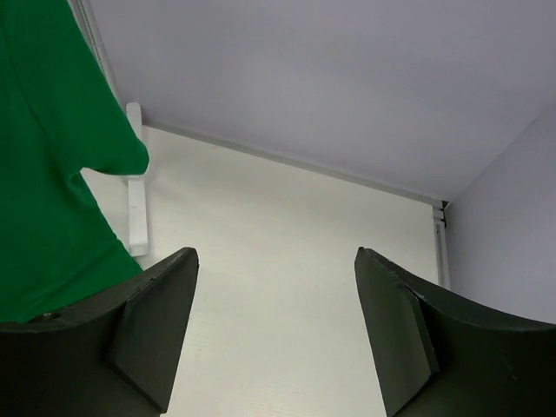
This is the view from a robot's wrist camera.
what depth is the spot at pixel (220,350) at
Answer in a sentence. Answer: Relative to the camera, the spot at pixel (220,350) sits at a depth of 0.51 m.
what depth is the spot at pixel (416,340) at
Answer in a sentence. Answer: Relative to the camera, the spot at pixel (416,340) sits at a depth of 0.08 m.
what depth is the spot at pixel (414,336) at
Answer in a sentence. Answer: Relative to the camera, the spot at pixel (414,336) sits at a depth of 0.08 m.
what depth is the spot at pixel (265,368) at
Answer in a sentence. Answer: Relative to the camera, the spot at pixel (265,368) sits at a depth of 0.51 m.
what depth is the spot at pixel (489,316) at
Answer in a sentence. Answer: Relative to the camera, the spot at pixel (489,316) sits at a depth of 0.07 m.
